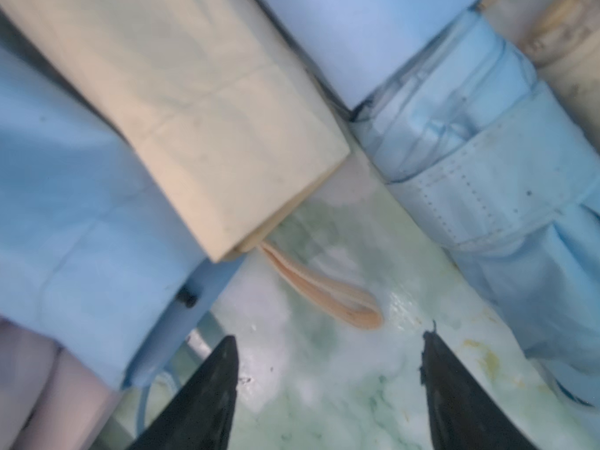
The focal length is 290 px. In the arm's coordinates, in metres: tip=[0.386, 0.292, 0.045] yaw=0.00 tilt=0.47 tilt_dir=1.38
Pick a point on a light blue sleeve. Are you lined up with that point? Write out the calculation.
Light blue sleeve: pixel (29, 212)
Where the gripper would land: (315, 314)
Offset right in the image ≈ -0.072 m
Offset up in the image ≈ 0.044 m
Image right, in the arm's axes = (cos(yaw), sin(yaw)) = (cos(0.00), sin(0.00)) = (1.000, 0.000)
Image up, in the arm's axes = (-sin(yaw), cos(yaw)) = (0.000, 1.000)
Move = offset right × image right + offset up × image up = -0.072 × (1.000, 0.000) + 0.044 × (0.000, 1.000) = (-0.072, 0.044) m
Goal = tip + move = (0.386, 0.292) + (-0.072, 0.044) = (0.314, 0.336) m
Length of the move = √((-0.072)² + 0.044²) = 0.084 m
Lined up (within 0.02 m)? 0.084 ≥ 0.02, so no
